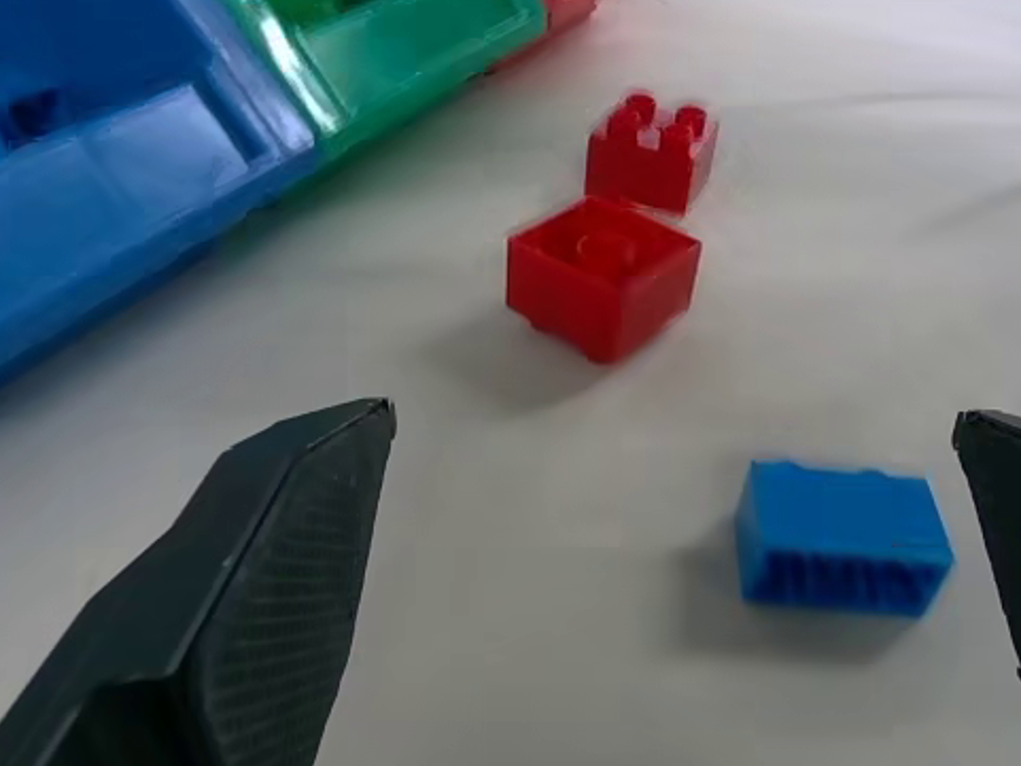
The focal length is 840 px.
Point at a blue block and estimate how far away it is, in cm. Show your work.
Location: (828, 537)
Edges: (738, 529), (949, 548)
Span in the image = sqrt((949 - 738)^2 + (548 - 529)^2) = 212 px
Actual span ≈ 3.5 cm
Distance = focal length * actual span / span in the image = 840 * 3.5 / 212 = 13.9 cm
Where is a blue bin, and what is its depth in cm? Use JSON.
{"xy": [117, 124], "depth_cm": 15.8}
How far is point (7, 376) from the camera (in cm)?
16.8
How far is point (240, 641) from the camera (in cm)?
6.3
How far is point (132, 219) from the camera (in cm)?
15.4
